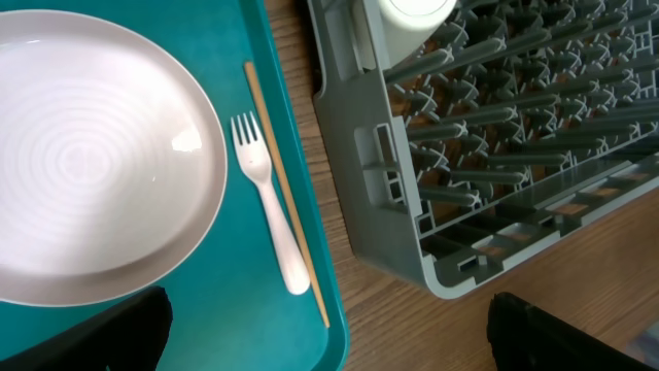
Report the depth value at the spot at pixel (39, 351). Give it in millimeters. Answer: The spot at pixel (39, 351) sits about 59 millimeters away.
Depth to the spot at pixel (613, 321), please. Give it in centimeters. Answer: Roughly 48 centimeters from the viewpoint.
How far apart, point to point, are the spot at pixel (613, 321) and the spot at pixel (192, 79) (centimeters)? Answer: Close to 63 centimeters.
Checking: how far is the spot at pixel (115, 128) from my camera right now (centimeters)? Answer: The depth is 23 centimeters.
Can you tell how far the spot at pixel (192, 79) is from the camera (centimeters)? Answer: It's 23 centimeters away.
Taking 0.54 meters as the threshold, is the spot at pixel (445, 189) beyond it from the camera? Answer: no
